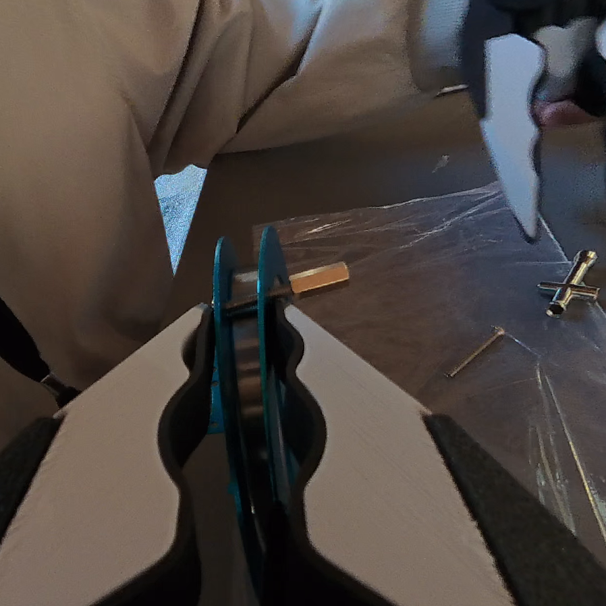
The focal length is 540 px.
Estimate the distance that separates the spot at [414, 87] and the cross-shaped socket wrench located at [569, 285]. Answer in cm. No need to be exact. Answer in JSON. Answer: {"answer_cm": 22}
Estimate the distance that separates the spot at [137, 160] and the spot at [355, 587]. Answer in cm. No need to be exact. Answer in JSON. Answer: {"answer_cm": 39}
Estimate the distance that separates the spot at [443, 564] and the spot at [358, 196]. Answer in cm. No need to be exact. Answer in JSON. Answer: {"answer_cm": 37}
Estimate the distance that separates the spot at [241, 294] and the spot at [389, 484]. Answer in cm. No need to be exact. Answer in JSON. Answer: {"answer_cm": 7}
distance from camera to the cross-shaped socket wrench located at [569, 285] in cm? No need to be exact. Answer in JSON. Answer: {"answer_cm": 28}
